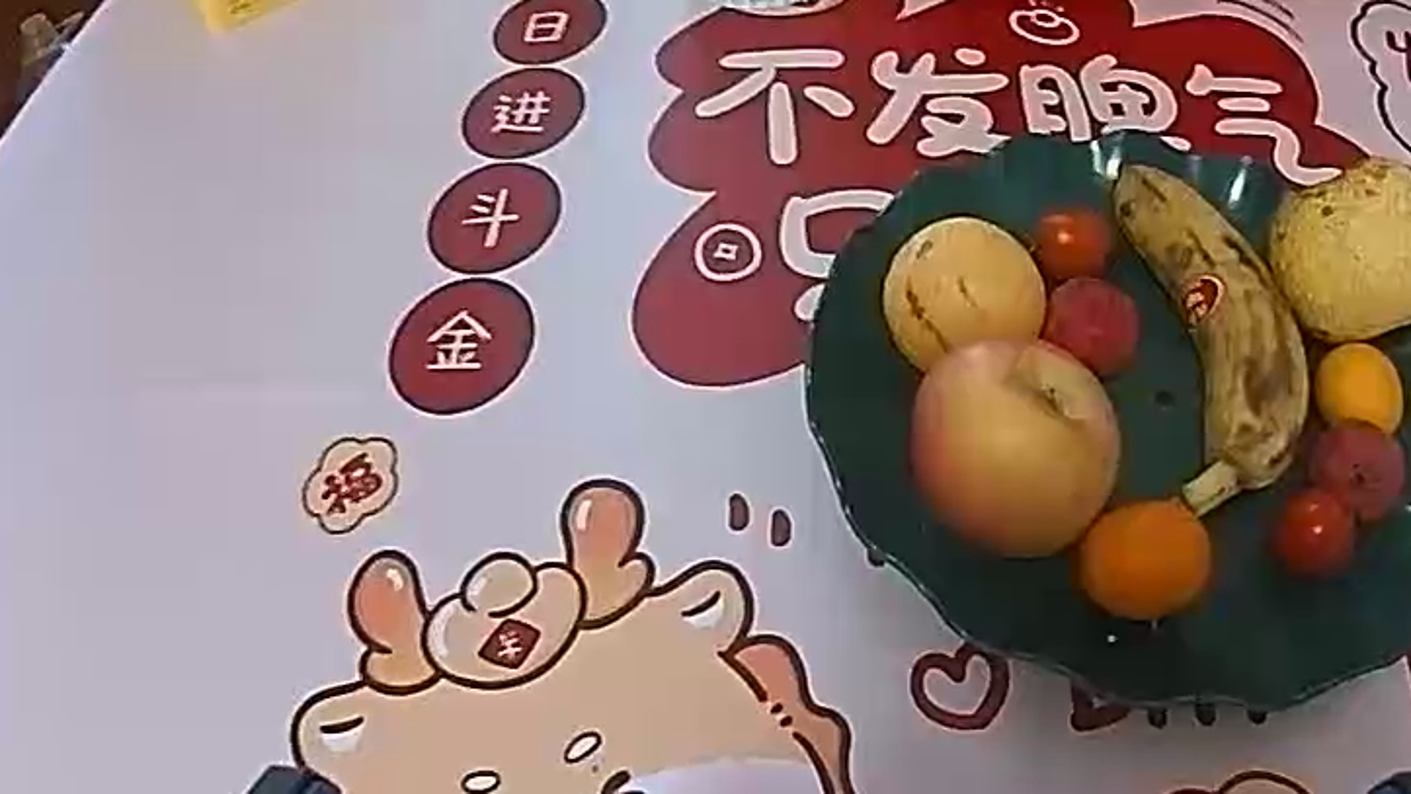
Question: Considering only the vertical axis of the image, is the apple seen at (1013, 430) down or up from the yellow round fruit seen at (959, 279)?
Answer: down

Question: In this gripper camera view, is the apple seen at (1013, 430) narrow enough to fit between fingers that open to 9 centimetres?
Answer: Yes.

